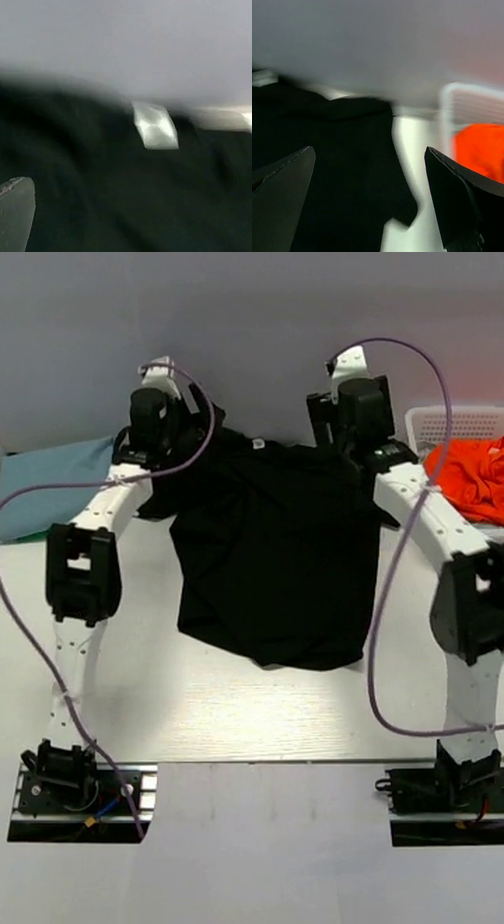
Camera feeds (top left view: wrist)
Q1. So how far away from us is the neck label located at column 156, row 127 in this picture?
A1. Approximately 35.8 cm.

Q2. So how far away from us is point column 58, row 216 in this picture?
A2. Approximately 30.0 cm.

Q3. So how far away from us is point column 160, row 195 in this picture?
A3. Approximately 33.9 cm.

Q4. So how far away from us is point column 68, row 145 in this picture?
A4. Approximately 32.1 cm.

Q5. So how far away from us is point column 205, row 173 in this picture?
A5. Approximately 36.3 cm.

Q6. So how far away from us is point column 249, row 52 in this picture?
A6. Approximately 30.0 cm.

